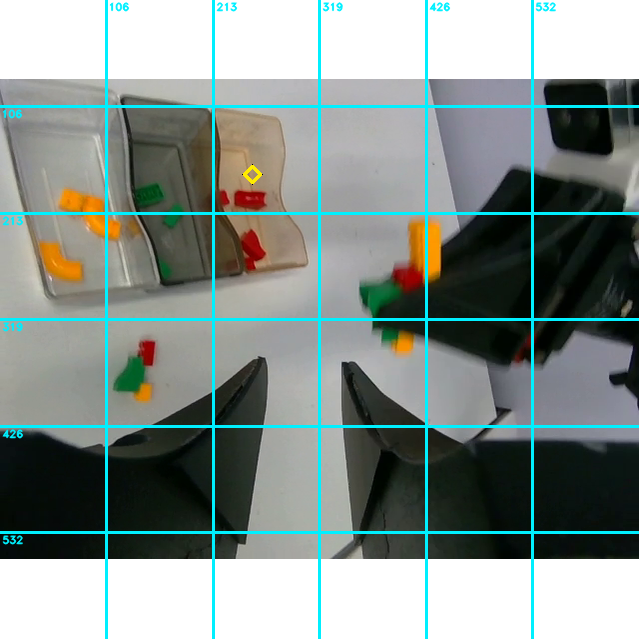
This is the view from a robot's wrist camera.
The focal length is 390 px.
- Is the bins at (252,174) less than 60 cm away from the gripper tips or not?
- Yes.
